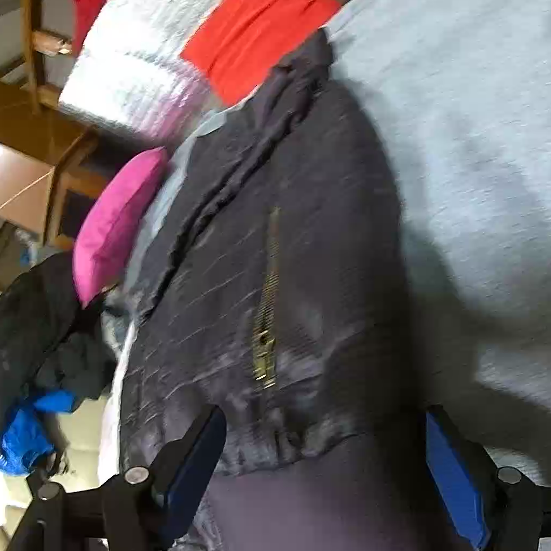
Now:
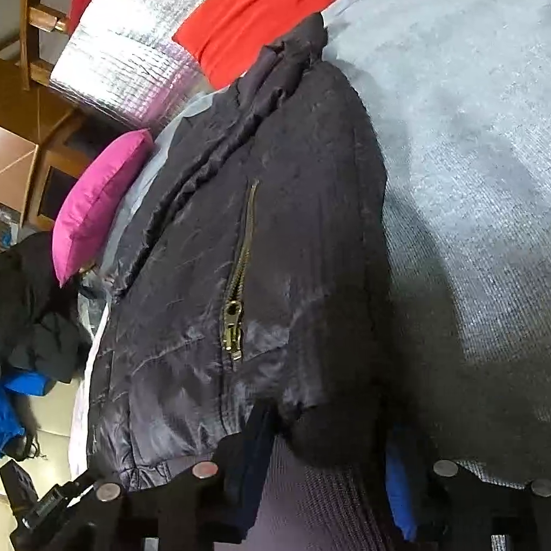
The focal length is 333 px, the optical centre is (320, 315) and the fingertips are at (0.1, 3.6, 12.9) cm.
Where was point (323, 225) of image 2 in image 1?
[347, 258]
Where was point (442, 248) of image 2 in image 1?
[459, 282]
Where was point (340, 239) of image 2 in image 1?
[365, 274]
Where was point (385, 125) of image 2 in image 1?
[399, 150]
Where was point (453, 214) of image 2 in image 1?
[468, 249]
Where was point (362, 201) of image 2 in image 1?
[383, 234]
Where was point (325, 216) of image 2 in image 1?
[348, 248]
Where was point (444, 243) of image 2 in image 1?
[461, 277]
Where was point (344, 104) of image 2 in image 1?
[358, 130]
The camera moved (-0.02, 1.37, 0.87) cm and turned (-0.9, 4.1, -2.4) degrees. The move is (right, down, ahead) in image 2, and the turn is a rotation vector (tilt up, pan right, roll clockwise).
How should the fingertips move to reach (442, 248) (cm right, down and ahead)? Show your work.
Match in image 1: (459, 282)
Lens distortion: small
Corrected for the turn = (459, 282) rotated by (0.9, -4.1, 2.4) degrees = (433, 283)
Disparity in y = 283 − 248 = 35 px
Pixels from centre = 283 − 315 = -32 px
Depth = (focal length × move down − pixels from centre × move ahead) ÷ disparity = (333 × 1.37 − (-32) × 0.87) ÷ 35 = (456.21 − (-27.84)) ÷ 35 = 484.05 ÷ 35 = 13.8 cm
Right of the camera ≈ 5.4 cm
Down from the camera ≈ -3.0 cm
From the fingertips = (right, down, depth) − fingertips = (5.4, -3.0, 13.8) − (0.1, 3.6, 12.9) = (5.3, -6.6, 0.9) cm
Would the fingertips close on that exact spot? no
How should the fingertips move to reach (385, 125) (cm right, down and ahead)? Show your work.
Match in image 1: (399, 150)
Lens distortion: too large to triangulate
Depth by eye ≈ 17.8 cm
Right of the camera ≈ 4.0 cm
Down from the camera ≈ -11.7 cm
From the fingertips = (right, down, depth) − fingertips = (4.0, -11.7, 17.8) − (0.1, 3.6, 12.9) = (3.9, -15.3, 4.9) cm
Would the fingertips close on that exact spot? no
